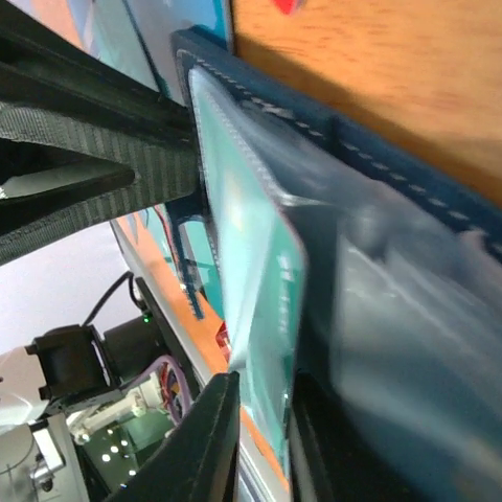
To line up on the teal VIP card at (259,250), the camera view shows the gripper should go up.
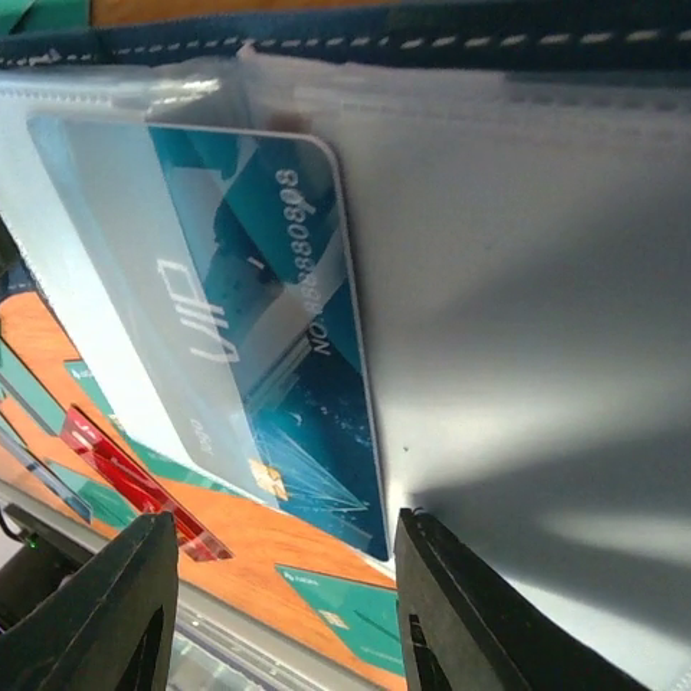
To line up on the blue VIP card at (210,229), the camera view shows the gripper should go up.
